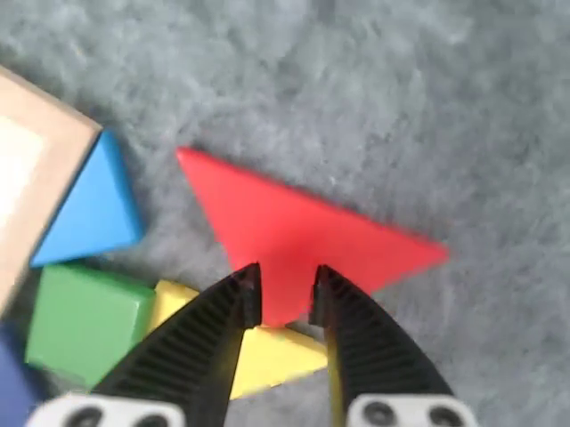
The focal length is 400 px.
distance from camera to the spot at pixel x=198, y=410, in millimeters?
75 millimeters.

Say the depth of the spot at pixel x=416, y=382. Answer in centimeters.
8 centimeters.

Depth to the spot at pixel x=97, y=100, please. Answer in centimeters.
12 centimeters.

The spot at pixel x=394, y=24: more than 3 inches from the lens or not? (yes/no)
Yes.

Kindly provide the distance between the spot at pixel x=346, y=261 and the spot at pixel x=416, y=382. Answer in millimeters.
57 millimeters.

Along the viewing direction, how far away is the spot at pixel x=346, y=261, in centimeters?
14 centimeters.

